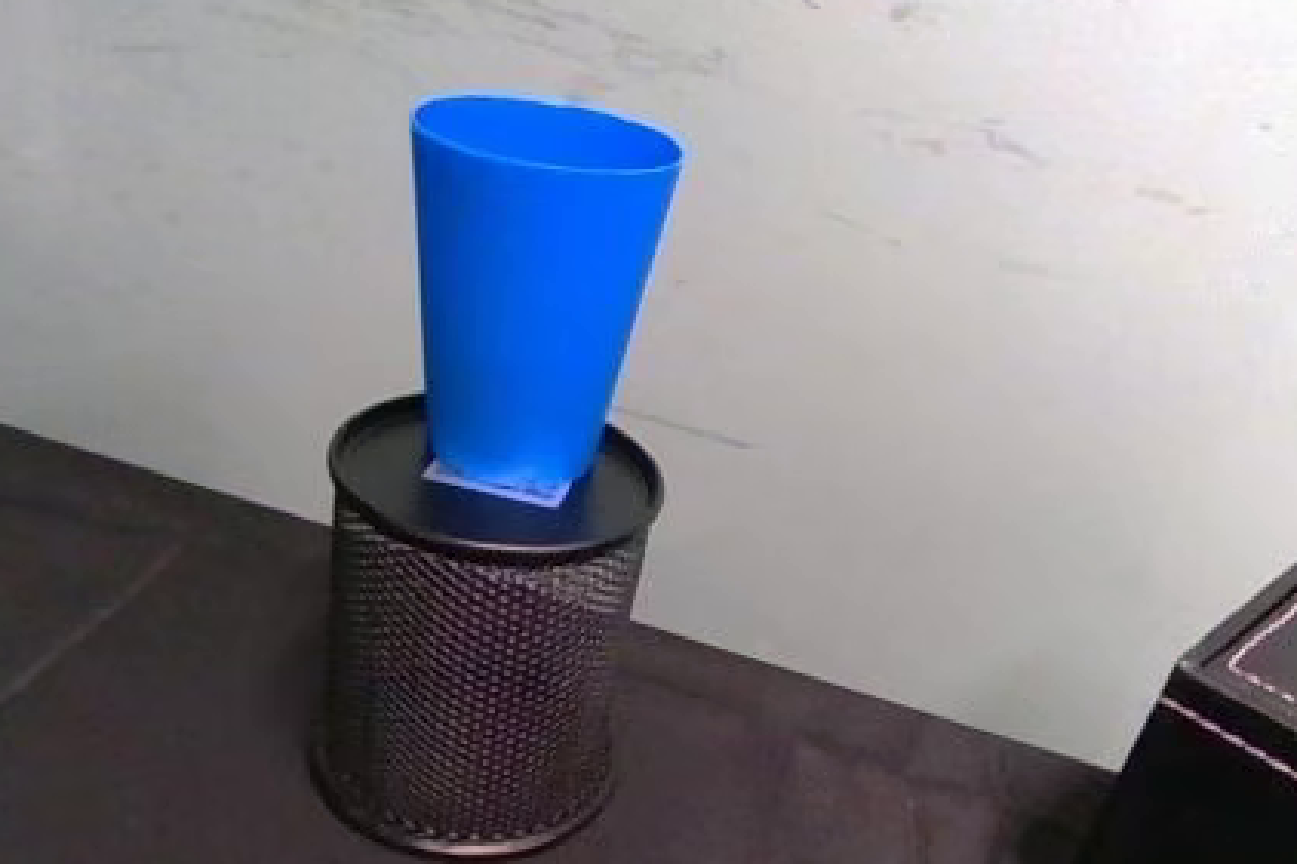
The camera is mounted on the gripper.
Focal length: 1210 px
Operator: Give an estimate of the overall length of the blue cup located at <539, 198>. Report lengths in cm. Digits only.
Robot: 9.6
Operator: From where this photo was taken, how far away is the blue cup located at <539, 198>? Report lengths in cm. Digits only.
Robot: 25.3
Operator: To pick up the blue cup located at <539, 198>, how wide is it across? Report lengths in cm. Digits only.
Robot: 5.1
